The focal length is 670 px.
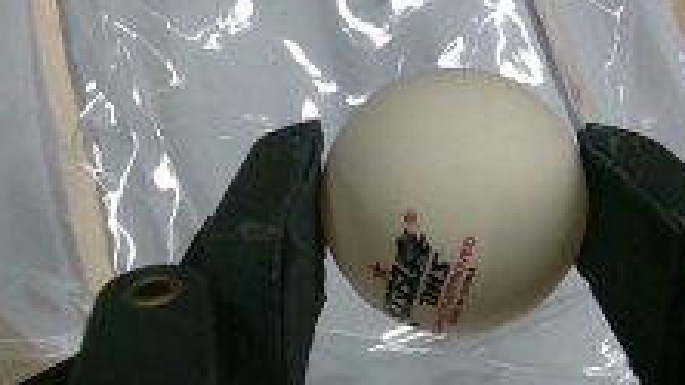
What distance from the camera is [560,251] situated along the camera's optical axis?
80mm

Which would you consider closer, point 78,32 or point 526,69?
point 78,32

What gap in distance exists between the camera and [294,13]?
0.320 metres

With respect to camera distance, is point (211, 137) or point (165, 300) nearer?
point (165, 300)

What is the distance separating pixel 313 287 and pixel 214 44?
241 mm

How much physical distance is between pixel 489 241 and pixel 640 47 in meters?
0.340

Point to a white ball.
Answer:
(455, 198)

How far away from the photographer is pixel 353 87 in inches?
12.49

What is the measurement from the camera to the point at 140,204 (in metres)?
0.279

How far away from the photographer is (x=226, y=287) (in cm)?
7.3

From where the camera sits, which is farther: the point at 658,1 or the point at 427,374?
the point at 658,1

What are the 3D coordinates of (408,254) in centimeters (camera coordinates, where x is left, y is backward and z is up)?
(-0.7, -7.4, -0.7)

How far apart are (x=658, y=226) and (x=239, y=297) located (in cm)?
4.6

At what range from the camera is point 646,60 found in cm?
36.3

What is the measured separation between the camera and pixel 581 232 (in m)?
0.085

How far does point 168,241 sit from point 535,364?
16.7cm

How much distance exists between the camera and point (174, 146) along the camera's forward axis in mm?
290

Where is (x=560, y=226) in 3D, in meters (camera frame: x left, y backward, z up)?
(-0.026, -0.079, -0.004)
